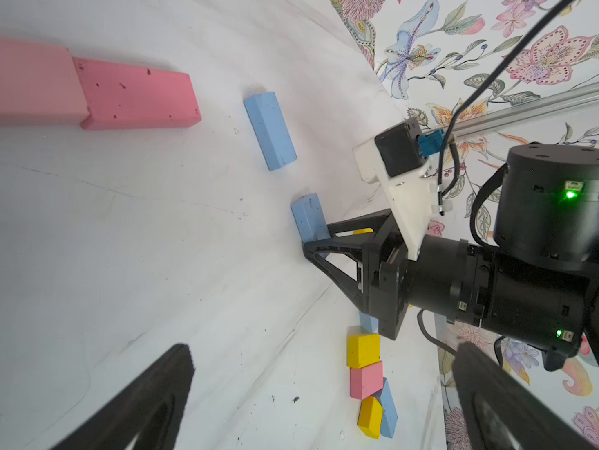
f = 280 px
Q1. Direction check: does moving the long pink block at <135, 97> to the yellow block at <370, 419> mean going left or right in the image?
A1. right

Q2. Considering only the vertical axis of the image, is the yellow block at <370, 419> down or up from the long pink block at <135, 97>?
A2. down

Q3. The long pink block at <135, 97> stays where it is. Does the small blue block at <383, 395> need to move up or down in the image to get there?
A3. up

